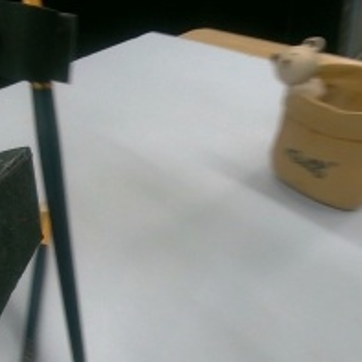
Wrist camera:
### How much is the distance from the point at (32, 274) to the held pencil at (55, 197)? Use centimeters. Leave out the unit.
14.1

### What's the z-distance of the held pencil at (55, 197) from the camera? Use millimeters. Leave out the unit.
140

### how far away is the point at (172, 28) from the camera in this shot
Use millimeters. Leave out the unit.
1506

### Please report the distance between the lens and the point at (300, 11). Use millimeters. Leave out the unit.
1426

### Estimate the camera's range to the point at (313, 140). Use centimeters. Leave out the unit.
25.7

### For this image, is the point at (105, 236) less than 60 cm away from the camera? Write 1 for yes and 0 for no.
1

